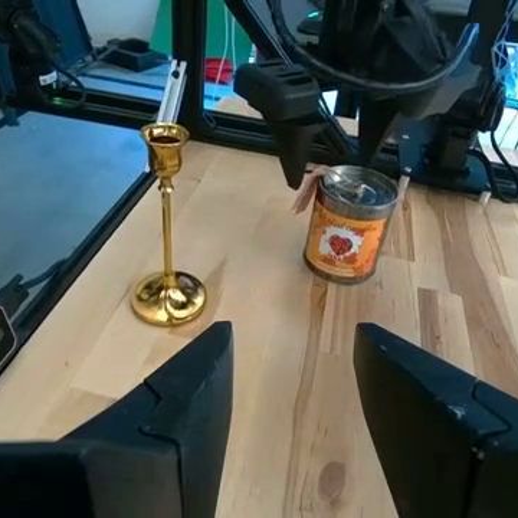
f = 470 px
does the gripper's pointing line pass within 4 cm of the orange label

No.

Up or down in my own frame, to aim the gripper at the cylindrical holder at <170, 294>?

down

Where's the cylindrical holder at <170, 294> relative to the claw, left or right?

left

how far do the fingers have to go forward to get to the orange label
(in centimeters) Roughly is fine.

31

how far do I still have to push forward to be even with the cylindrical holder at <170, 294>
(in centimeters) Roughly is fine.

27

